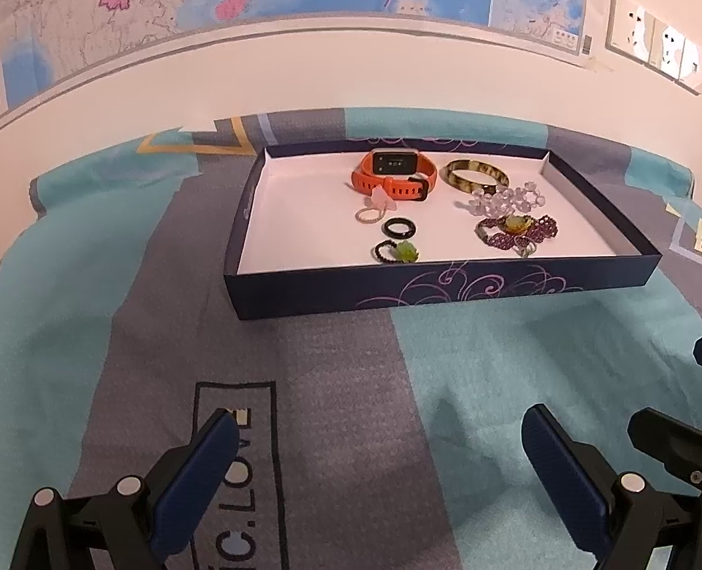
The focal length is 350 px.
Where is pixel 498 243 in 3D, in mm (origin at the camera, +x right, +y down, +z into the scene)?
(104, -31, 233)

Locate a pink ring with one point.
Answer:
[375,213]

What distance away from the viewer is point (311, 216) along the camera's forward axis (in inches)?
10.19

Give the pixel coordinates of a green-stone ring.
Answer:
(397, 251)

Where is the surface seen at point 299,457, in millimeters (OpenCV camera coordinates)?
(-22, 70, 131)

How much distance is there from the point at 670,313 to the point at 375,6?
39.7 cm

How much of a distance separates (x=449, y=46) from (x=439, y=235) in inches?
9.86

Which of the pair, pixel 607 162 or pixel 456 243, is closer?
pixel 456 243

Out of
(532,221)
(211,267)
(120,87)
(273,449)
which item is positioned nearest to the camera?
(273,449)

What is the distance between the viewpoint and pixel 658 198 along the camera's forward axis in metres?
0.338

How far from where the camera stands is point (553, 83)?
1.118 feet

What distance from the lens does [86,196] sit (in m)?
0.343

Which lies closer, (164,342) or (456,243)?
(164,342)

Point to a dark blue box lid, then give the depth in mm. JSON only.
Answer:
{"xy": [319, 293], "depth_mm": 180}

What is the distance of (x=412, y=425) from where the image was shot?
0.466ft

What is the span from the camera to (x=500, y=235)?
237 millimetres

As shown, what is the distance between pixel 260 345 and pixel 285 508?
0.084m

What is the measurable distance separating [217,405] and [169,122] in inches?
13.73

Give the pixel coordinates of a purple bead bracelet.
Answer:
(527, 229)

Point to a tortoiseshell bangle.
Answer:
(477,175)

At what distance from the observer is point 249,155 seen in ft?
1.197

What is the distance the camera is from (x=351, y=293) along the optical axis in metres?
0.182

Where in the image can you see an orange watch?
(397, 172)
